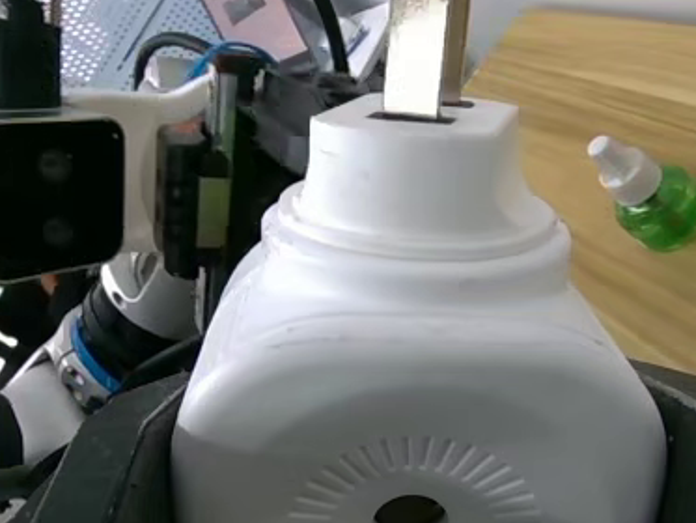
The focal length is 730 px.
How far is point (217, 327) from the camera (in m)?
0.087
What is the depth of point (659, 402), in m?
0.084
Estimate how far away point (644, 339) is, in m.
0.400
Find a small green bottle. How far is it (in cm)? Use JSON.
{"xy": [665, 208], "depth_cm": 39.4}
